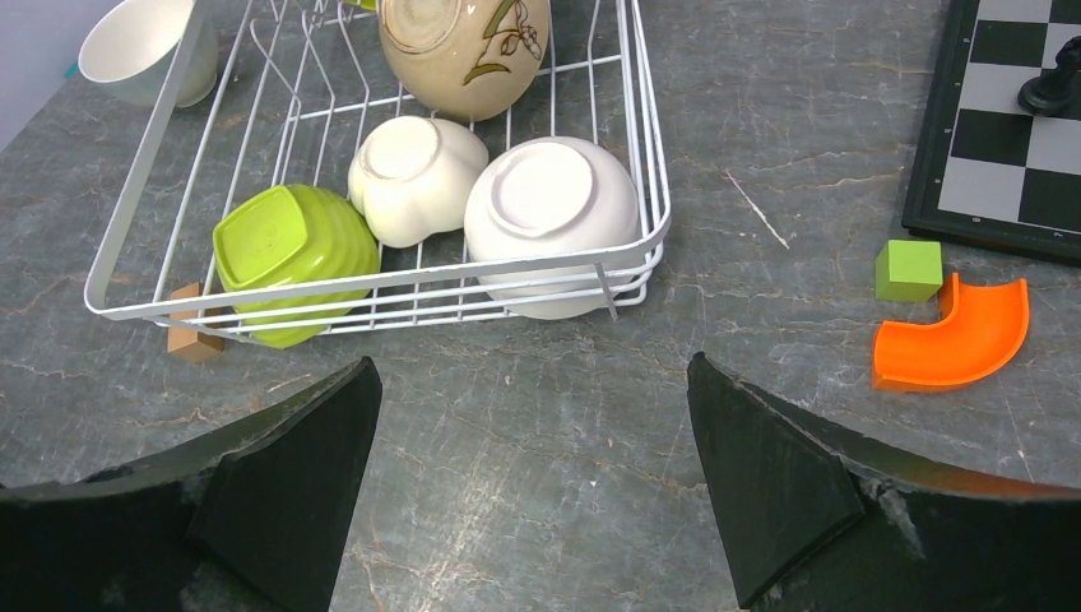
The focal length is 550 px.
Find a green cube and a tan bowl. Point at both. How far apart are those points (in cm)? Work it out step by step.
Green cube: pixel (910, 258), depth ≈ 28.5 cm
Tan bowl: pixel (463, 45), depth ≈ 33.2 cm
Offset across the image ≈ 27.4 cm
Depth offset = 33.2 - 28.5 = 4.7 cm
Total distance = sqrt(offset across the image^2 + depth offset^2) = sqrt(27.4^2 + 4.7^2) = 27.8 cm
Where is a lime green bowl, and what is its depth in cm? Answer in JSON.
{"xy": [295, 239], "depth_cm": 33.0}
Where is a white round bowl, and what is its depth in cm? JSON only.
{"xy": [553, 198], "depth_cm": 29.0}
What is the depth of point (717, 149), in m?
0.369
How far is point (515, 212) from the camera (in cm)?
29.3
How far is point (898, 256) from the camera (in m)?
0.287
